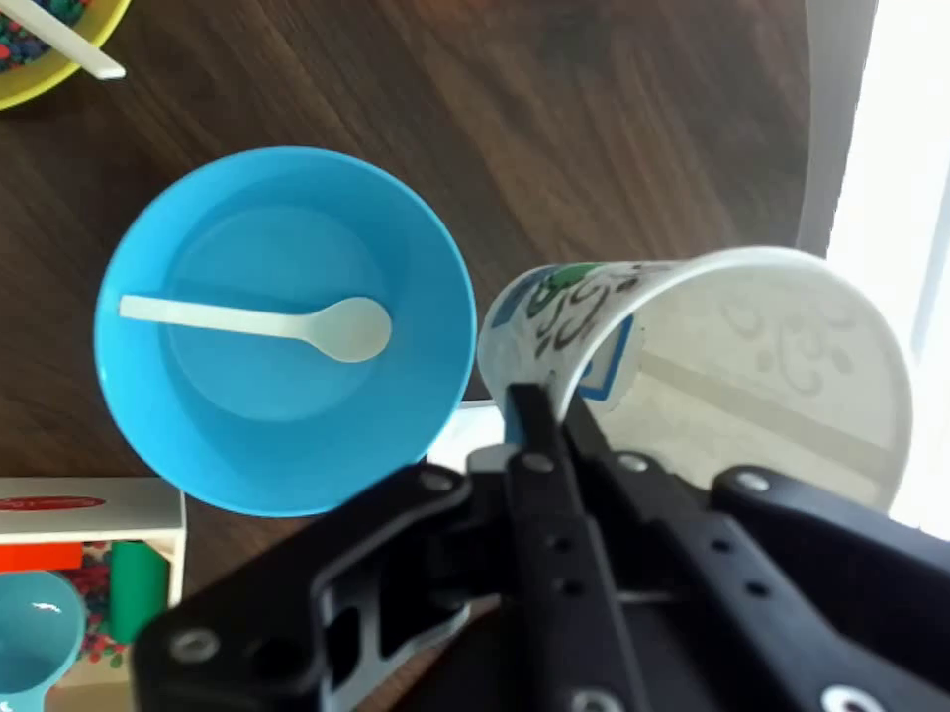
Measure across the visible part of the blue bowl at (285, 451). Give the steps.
True span: about 17.4 cm
Edge pixels: (115, 424), (449, 234)
Span in the image = sqrt((449 - 115)^2 + (424 - 234)^2) = 384 px
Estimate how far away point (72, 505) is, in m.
0.359
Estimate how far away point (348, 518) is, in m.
0.110
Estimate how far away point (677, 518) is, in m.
0.103
